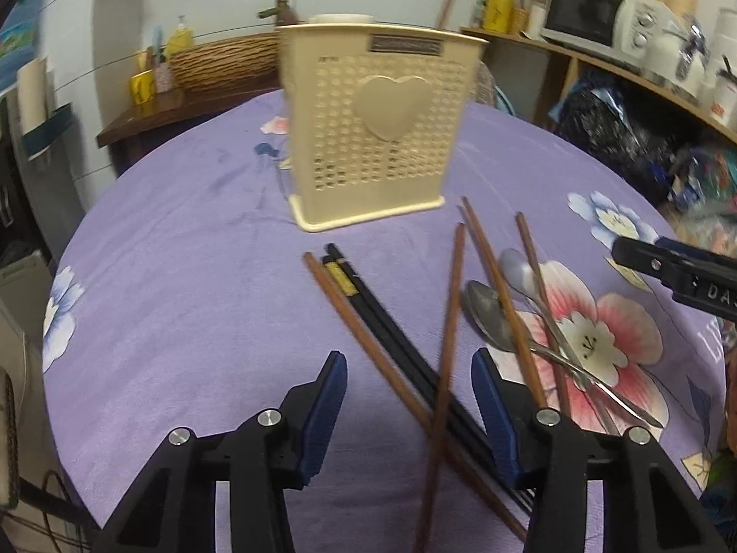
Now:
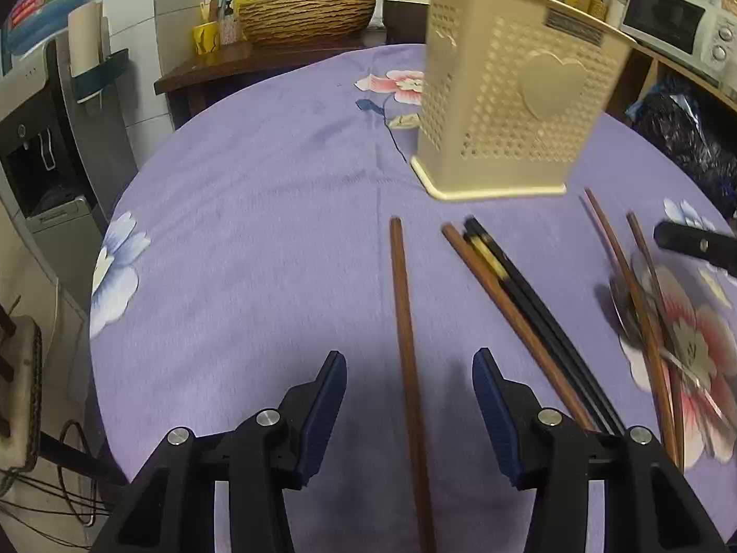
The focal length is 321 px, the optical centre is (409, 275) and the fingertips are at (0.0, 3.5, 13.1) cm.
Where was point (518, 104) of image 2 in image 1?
[360, 131]
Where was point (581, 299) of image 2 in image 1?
[441, 306]
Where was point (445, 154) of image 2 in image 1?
[302, 189]
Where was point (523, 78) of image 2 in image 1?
[358, 106]
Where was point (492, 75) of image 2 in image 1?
[325, 111]
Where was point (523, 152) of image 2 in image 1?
[381, 174]
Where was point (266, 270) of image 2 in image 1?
[164, 308]
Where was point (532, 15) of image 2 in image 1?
[355, 46]
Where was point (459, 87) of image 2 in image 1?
[299, 127]
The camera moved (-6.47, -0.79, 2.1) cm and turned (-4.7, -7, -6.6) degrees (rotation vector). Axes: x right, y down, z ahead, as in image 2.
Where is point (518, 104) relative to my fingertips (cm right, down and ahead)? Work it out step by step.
Match in image 1: (360, 131)
Lens distortion: too large to triangulate
Depth by eye: about 17.3 cm
Right of the camera: about 6.8 cm
Down from the camera: about -10.7 cm
Offset = (right, down, depth) - fingertips = (6.8, -10.7, 17.3) - (0.0, 3.5, 13.1) = (6.8, -14.2, 4.2) cm
Would closing now pinch that exact spot? no
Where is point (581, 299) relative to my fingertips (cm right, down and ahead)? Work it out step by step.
Match in image 1: (441, 306)
Lens distortion: too large to triangulate
Depth by eye: about 18.0 cm
Right of the camera: about 10.7 cm
Down from the camera: about 1.5 cm
Offset = (right, down, depth) - fingertips = (10.7, 1.5, 18.0) - (0.0, 3.5, 13.1) = (10.7, -2.0, 4.9) cm
Would closing now pinch that exact spot? no
